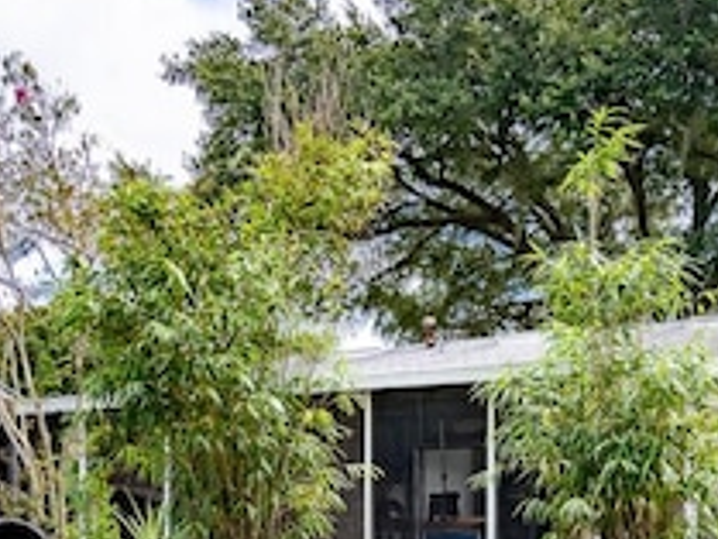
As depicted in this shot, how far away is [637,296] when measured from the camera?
694 cm

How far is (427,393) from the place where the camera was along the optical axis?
31.4 ft

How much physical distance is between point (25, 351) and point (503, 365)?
5.37 m

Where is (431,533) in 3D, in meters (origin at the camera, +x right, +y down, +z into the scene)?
(0.58, 2.11, 9.47)

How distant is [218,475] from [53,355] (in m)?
5.81

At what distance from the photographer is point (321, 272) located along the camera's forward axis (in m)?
8.38

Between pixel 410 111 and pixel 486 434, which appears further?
pixel 410 111

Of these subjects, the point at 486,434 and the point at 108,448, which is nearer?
the point at 108,448

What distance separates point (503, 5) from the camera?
17403 mm

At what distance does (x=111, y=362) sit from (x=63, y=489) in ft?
9.92

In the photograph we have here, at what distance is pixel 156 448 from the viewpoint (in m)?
7.18

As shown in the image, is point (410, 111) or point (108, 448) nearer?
point (108, 448)

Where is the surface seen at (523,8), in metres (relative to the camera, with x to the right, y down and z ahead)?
(2.37, -3.71, 17.34)

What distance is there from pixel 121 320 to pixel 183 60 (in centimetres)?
1341

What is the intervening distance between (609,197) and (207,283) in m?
13.2

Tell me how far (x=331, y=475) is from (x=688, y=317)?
6.55m

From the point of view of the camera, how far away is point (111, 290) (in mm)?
7206

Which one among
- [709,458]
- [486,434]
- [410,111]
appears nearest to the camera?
[709,458]

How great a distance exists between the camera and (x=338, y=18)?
1978 cm

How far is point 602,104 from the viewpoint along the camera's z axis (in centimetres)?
1709

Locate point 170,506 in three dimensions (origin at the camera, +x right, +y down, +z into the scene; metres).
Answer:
(-1.14, 1.44, 7.27)

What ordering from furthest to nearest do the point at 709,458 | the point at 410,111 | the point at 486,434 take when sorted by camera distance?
the point at 410,111, the point at 486,434, the point at 709,458

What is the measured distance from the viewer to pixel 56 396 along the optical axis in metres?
13.4
